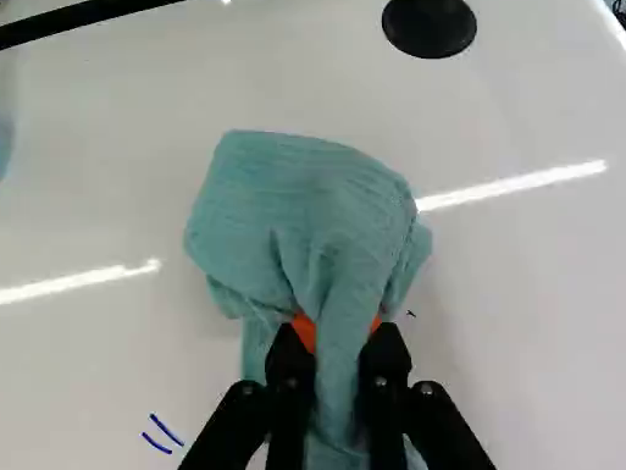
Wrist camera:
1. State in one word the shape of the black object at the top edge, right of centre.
Round
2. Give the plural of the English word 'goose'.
Geese
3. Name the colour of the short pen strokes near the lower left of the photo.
Blue
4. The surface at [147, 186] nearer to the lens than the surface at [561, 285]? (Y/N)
N.
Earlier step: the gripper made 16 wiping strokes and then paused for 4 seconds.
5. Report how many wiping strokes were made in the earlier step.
16 strokes
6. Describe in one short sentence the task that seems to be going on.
A gripper is using a cloth to wipe marks off a glossy white surface.
